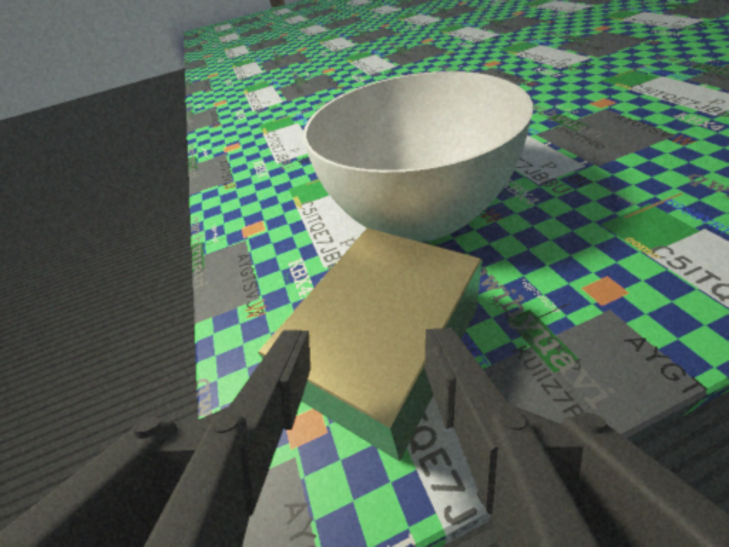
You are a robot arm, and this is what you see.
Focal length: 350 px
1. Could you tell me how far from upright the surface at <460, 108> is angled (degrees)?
12°
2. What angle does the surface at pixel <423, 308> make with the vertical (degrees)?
90°
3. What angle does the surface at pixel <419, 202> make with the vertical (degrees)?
10°
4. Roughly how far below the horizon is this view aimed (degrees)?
45°
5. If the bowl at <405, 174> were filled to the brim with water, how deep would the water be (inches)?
3 inches
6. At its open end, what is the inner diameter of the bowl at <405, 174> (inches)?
6 inches
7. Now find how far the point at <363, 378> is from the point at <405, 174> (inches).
4 inches
